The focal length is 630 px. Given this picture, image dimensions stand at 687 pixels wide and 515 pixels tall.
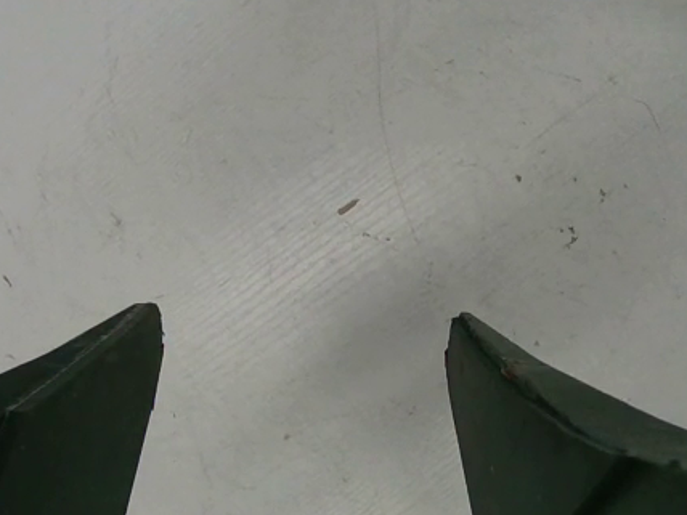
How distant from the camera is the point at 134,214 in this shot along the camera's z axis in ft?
1.098

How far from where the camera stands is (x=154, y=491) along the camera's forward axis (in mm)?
334

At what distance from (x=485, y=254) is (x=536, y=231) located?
0.028 metres

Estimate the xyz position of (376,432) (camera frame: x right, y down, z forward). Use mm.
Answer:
(17, 90, 326)

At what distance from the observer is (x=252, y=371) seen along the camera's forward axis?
1.083 feet

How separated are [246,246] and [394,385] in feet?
0.345

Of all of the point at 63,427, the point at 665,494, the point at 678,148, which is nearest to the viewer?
the point at 665,494

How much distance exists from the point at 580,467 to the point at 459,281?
0.253m

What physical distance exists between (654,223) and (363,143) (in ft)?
0.491

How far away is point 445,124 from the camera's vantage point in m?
0.323

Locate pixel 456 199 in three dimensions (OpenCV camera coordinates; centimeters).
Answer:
(5.7, -2.9, 32.3)

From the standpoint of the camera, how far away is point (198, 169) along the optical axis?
13.07 inches

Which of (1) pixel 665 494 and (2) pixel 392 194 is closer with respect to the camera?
(1) pixel 665 494

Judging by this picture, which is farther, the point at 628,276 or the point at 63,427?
the point at 628,276

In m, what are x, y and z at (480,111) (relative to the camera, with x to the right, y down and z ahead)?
(0.069, -0.074, 0.322)

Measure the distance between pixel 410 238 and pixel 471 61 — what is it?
0.095 m

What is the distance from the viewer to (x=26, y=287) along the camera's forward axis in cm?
33.9

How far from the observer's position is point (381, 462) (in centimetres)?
32.5

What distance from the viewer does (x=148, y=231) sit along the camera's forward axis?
13.15 inches

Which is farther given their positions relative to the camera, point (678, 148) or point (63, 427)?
point (678, 148)

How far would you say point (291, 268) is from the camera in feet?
1.078

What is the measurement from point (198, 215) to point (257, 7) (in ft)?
0.375

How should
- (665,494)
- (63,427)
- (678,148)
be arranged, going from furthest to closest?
(678,148)
(63,427)
(665,494)
